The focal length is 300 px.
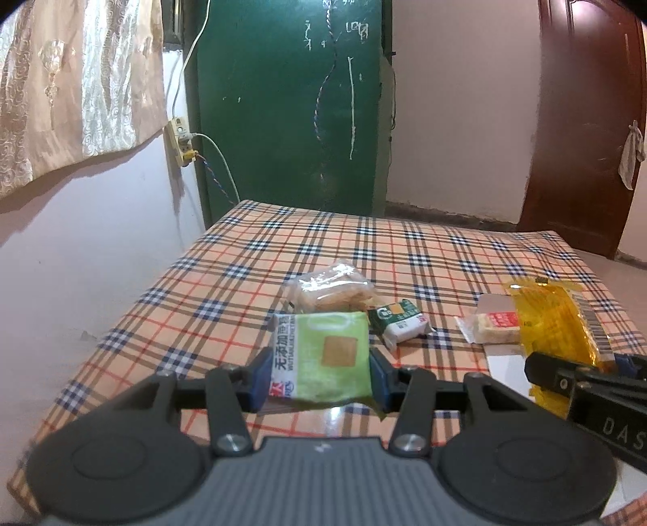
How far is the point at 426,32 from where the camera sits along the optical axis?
1049mm

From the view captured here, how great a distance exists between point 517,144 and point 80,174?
184.9 cm

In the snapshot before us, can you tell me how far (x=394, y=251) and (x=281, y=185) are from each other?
19.45 inches

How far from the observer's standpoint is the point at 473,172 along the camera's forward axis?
56.23 inches

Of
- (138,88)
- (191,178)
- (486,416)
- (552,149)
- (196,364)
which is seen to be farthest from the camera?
(552,149)

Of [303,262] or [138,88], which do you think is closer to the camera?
[303,262]

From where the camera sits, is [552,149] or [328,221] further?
[552,149]

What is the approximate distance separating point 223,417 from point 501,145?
175.4 cm

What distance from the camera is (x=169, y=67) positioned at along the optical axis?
65.5 cm

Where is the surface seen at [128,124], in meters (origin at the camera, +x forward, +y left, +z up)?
(0.568, 0.491, 0.399)

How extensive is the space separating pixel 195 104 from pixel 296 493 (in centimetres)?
104.5

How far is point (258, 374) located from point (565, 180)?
1950 millimetres

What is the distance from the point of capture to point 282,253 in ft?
1.677

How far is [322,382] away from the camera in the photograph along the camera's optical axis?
115 millimetres

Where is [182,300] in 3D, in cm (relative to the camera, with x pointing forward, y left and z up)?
(38.8, 19.6, -2.4)

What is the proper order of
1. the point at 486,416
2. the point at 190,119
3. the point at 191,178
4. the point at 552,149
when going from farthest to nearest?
the point at 552,149
the point at 191,178
the point at 190,119
the point at 486,416

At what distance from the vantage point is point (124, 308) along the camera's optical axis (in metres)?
0.692

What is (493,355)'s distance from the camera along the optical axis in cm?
31.5

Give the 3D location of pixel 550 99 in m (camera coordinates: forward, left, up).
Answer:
(1.042, -1.235, 0.993)

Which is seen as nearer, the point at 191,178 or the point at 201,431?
the point at 201,431

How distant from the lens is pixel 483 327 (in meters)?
0.324

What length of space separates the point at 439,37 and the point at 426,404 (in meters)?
1.688

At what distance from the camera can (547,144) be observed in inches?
46.95
